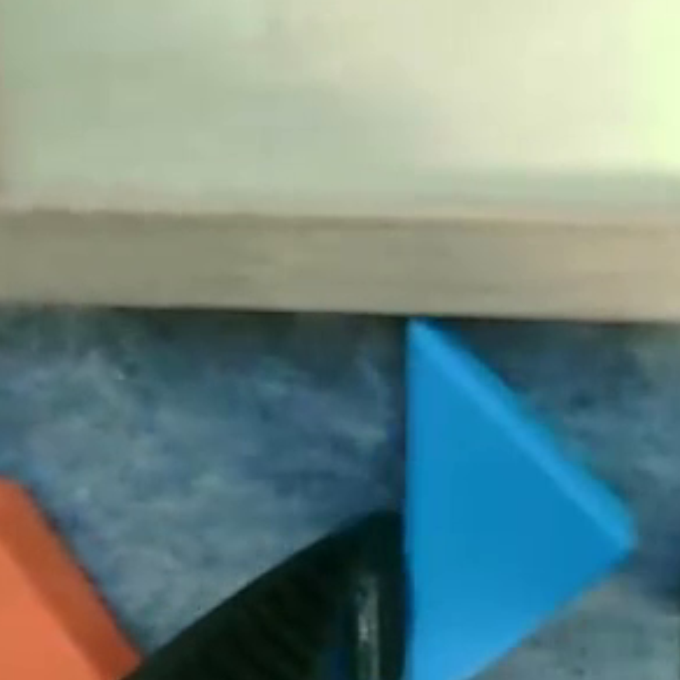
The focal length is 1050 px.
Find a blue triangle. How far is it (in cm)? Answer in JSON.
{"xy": [518, 529], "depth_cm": 10.4}
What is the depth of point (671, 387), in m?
0.107
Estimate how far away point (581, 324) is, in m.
0.105
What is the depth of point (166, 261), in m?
0.096
